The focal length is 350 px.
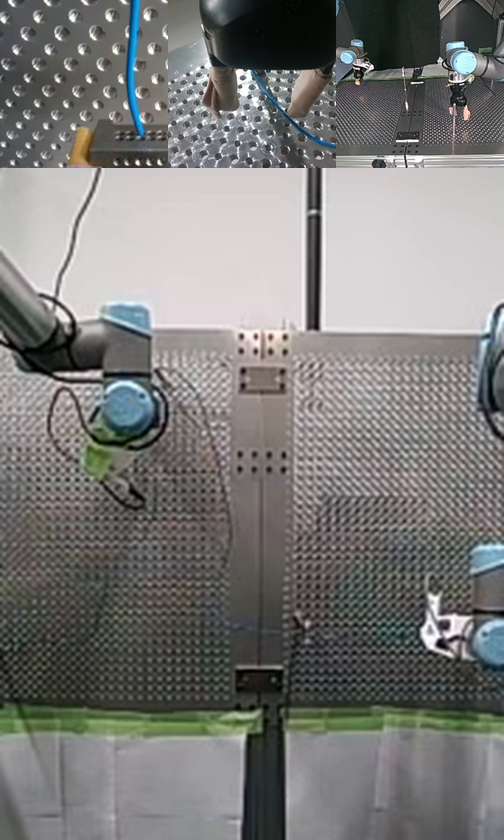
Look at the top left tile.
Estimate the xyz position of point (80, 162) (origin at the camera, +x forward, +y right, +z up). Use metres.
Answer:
(0.116, -0.001, -0.026)

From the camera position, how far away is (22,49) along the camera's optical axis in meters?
0.214

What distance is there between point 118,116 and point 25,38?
7.4cm

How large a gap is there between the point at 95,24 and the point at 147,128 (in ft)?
0.272

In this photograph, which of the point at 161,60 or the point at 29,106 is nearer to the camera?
the point at 161,60

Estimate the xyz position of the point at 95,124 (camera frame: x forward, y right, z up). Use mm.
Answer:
(230, 7, -27)

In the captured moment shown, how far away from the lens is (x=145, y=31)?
7.02 inches

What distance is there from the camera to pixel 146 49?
0.184 meters

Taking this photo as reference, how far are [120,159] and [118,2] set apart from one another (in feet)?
0.295

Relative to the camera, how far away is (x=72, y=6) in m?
0.183

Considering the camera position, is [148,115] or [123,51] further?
[148,115]

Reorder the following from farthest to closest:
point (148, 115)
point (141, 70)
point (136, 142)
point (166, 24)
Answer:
point (148, 115) → point (141, 70) → point (166, 24) → point (136, 142)

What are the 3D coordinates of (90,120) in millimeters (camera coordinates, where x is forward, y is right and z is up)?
(231, 4, -24)

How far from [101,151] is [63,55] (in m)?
0.102

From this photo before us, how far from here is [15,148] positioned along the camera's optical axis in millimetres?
270

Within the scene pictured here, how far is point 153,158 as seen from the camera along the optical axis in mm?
108

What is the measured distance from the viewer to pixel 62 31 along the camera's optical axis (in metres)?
0.198

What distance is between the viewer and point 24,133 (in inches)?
10.11

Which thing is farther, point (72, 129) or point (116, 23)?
point (72, 129)

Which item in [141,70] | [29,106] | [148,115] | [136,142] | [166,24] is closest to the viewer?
[136,142]

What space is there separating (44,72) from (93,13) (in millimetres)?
53

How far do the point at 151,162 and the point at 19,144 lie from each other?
0.563ft

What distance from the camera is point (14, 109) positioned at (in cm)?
24.5
